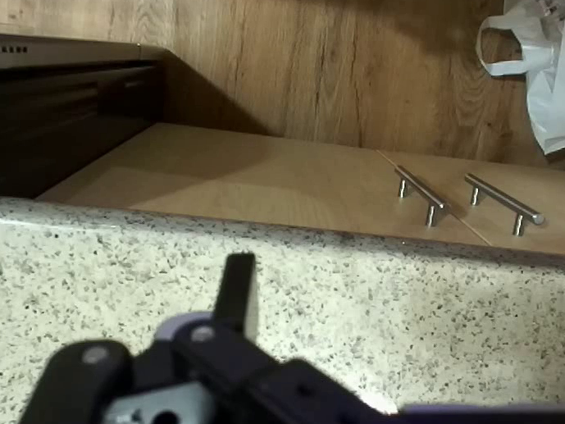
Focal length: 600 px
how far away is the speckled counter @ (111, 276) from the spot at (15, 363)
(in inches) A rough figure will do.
I'd say 3 inches.
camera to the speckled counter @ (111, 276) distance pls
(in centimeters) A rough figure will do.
The camera is 38 centimeters from the speckled counter @ (111, 276).
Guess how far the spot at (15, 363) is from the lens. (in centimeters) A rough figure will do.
39 centimeters, roughly.
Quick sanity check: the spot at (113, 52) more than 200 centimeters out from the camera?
no
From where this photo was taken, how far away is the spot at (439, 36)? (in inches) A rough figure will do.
It's roughly 48 inches from the lens.
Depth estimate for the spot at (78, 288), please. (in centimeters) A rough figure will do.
The depth is 38 centimeters.
